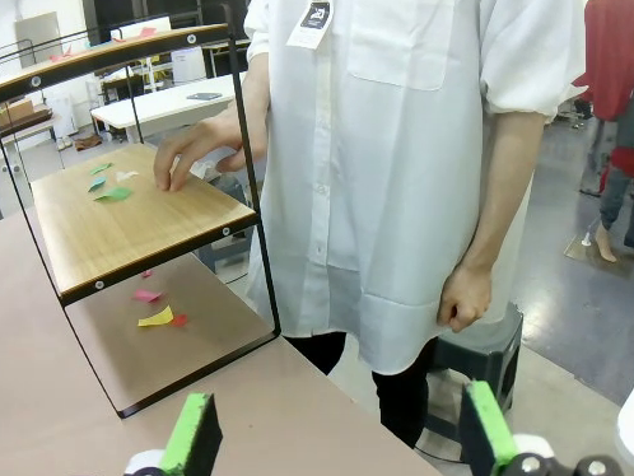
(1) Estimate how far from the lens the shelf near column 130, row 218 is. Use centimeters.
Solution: About 47cm.
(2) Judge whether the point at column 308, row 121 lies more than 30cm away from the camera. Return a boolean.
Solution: True
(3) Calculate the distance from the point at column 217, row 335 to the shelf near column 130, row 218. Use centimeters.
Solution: About 18cm.
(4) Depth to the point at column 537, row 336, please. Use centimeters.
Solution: About 157cm.
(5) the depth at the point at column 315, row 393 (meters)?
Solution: About 0.44m.
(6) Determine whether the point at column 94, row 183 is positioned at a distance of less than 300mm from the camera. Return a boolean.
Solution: False
